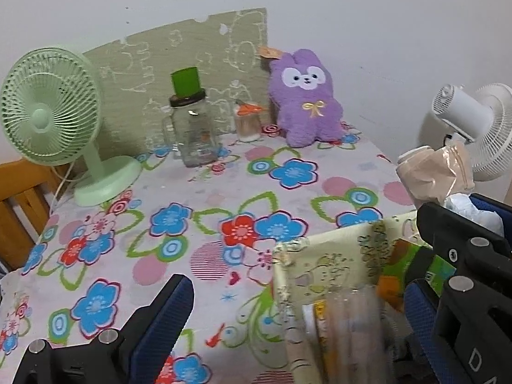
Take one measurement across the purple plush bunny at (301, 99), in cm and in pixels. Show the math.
True size ~ 11.8 cm
Endpoints: (278, 107), (333, 90)
Size in the image = sqrt((333 - 278)**2 + (107 - 90)**2) = 58 px
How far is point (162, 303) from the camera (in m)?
0.088
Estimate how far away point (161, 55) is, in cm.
51.1
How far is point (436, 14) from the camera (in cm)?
59.7
